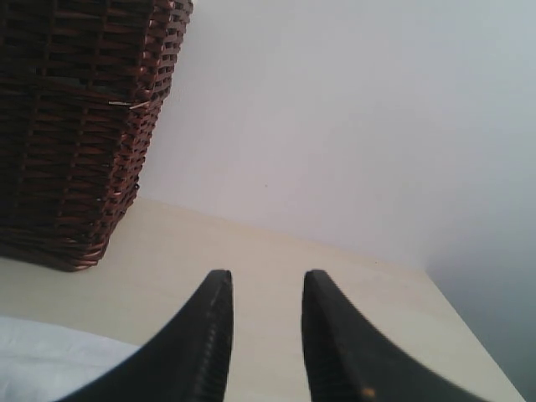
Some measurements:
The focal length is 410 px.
The gap between the jaw tips and the basket at x=86, y=64 is about 13.5 inches.
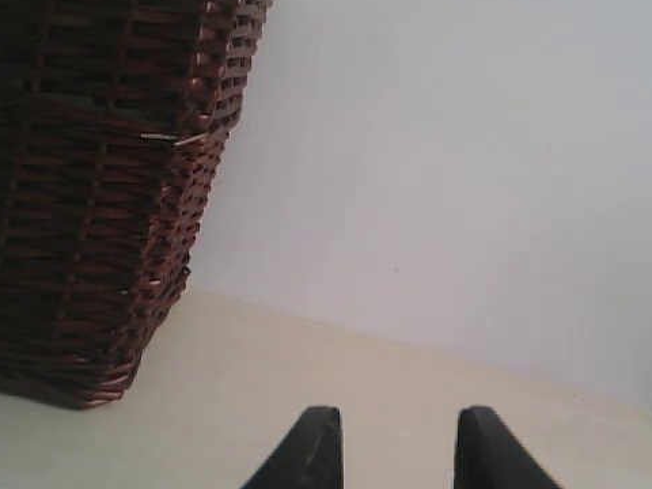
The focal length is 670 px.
The gap between the jaw tips and the basket at x=105, y=76 is about 13.6 inches.
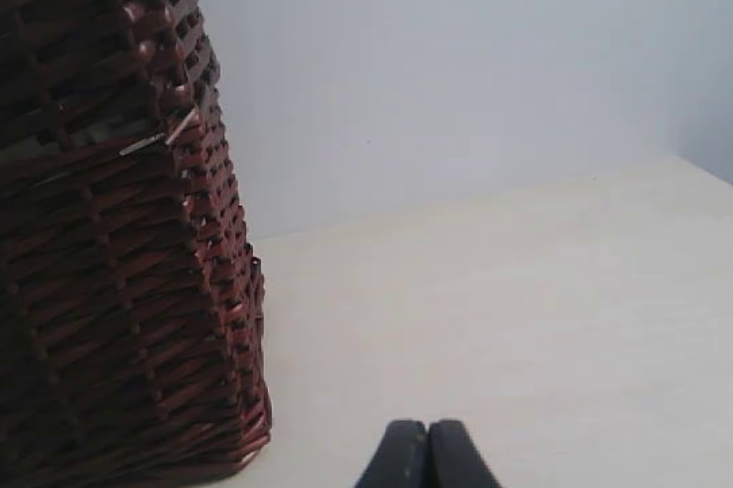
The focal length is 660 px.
The gap between the jaw tips and the basket at x=130, y=391 is about 10.3 inches.
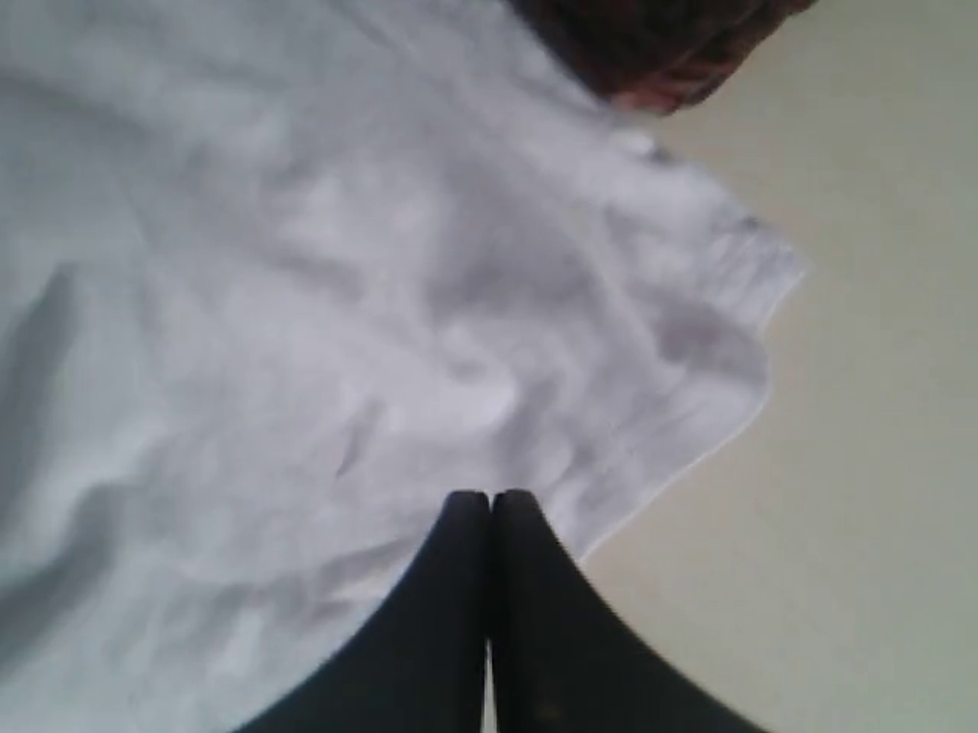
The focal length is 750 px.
The gap between the jaw tips and the white cloth at x=341, y=268 is about 4.0 inches.
